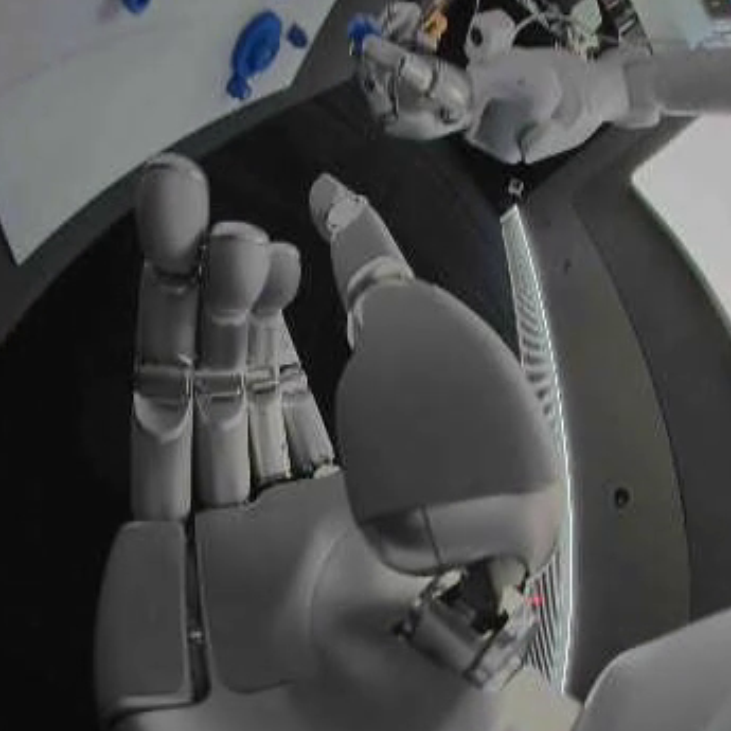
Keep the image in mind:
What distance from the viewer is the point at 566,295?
1.798 metres

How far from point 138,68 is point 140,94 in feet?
0.067

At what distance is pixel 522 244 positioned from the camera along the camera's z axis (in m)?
2.306

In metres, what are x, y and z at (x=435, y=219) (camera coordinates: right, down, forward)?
(0.407, -0.651, 1.503)

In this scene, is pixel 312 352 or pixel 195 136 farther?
pixel 312 352

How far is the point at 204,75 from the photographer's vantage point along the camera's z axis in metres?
0.162

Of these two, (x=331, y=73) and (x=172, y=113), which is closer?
(x=172, y=113)

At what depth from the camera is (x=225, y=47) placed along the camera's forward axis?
15.8 cm

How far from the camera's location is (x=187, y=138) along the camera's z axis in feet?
0.702

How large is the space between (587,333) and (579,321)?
115 mm

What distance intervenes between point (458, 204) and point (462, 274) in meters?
0.652

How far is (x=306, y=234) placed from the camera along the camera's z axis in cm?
86.6

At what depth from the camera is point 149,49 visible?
0.317 ft

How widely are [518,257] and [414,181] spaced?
1.224 m

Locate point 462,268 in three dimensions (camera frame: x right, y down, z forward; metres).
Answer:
(0.544, -0.416, 1.490)

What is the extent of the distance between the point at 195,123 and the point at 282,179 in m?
0.774

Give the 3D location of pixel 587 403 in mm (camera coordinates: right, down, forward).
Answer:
(1288, 221, 1397)

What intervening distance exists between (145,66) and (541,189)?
3218 millimetres

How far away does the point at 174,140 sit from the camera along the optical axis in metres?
0.191

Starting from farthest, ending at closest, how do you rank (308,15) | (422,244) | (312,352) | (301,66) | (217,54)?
1. (422,244)
2. (312,352)
3. (301,66)
4. (308,15)
5. (217,54)

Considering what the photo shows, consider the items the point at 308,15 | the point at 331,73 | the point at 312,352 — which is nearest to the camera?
the point at 308,15

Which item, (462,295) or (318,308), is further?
(462,295)

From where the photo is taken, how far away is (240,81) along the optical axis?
20.1cm
